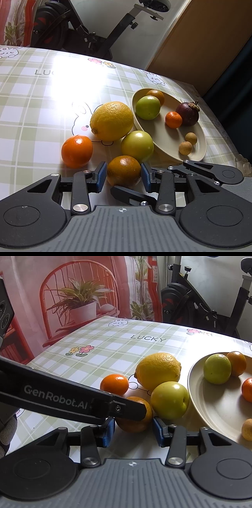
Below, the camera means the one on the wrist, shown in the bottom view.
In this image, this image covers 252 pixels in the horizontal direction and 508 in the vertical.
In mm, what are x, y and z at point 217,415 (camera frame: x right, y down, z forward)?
(118, 43, 157)

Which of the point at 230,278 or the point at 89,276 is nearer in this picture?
the point at 89,276

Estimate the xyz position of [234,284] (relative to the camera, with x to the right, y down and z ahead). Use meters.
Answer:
(0.832, -0.770, 0.692)

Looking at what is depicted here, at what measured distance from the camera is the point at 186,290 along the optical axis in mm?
870

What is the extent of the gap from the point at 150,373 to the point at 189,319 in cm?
105.3

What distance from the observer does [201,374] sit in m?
0.210

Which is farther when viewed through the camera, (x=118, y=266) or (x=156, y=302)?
(x=156, y=302)

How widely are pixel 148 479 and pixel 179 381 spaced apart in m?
0.197

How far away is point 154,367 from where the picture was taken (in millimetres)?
183

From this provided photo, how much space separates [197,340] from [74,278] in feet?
1.989

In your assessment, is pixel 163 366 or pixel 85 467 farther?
pixel 163 366

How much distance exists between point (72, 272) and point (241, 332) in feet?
4.143

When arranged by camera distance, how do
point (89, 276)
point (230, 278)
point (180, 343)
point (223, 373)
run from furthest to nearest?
1. point (230, 278)
2. point (89, 276)
3. point (180, 343)
4. point (223, 373)

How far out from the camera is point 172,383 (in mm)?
162

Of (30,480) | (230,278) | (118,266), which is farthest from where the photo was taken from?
(230,278)

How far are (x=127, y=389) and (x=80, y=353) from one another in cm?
20.4

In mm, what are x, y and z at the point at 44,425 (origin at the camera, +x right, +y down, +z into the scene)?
(-132, 69, 199)

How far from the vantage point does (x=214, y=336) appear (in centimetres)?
32.5

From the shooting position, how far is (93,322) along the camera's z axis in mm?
538

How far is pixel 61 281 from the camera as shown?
0.495 meters

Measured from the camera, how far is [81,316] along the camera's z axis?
0.633m

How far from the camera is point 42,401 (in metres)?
0.060

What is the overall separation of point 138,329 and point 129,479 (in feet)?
1.350
